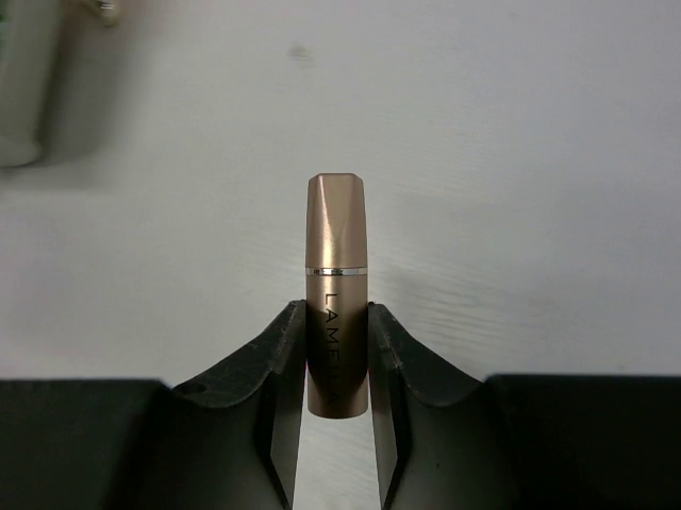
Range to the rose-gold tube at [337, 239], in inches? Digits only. 5.4
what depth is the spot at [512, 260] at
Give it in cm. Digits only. 22.7
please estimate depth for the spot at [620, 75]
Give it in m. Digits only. 0.238
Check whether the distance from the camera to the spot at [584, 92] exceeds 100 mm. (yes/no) Yes
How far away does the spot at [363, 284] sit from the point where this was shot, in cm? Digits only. 13.9
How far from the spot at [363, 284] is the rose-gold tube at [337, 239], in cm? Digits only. 1.7
